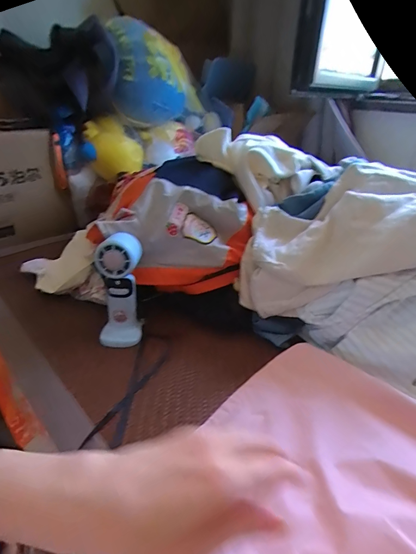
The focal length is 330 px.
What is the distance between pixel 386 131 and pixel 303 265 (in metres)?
1.020

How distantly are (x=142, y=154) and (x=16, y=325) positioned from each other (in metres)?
0.588

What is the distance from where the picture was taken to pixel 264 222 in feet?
1.848

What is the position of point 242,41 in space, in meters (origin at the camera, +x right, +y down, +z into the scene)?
(0.135, -0.934, 1.295)

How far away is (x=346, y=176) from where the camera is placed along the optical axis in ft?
1.831

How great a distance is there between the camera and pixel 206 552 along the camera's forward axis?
0.192m

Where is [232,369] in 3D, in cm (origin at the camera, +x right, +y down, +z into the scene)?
(4.2, 15.6, 55.2)

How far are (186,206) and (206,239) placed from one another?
0.064 meters

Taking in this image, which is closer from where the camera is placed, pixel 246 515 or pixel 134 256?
pixel 246 515

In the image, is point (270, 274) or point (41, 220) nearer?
point (270, 274)

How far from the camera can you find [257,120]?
1164 millimetres

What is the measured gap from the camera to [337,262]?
1.568 ft

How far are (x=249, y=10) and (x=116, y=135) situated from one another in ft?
2.565

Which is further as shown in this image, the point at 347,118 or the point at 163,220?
the point at 347,118

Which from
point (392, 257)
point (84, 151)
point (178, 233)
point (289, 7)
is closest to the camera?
point (392, 257)

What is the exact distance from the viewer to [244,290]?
548 mm

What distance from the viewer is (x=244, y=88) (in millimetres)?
1314

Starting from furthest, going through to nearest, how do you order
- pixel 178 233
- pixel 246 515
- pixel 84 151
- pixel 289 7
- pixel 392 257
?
pixel 289 7 → pixel 84 151 → pixel 178 233 → pixel 392 257 → pixel 246 515

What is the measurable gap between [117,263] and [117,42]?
2.283 ft

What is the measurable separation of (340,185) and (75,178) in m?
0.711

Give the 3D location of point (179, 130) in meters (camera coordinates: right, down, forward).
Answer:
(-0.088, -0.457, 1.023)

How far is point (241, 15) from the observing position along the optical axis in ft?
4.052

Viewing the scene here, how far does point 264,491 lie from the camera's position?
0.211 m
